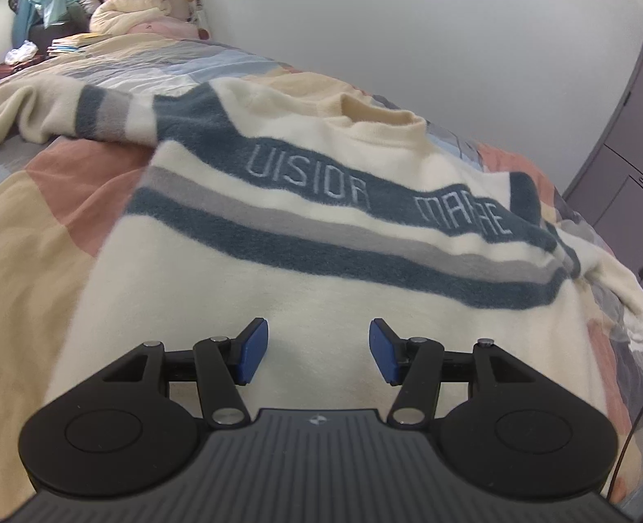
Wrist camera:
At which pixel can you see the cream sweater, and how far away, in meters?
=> (278, 307), 0.174 meters
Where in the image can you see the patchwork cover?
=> (66, 189)
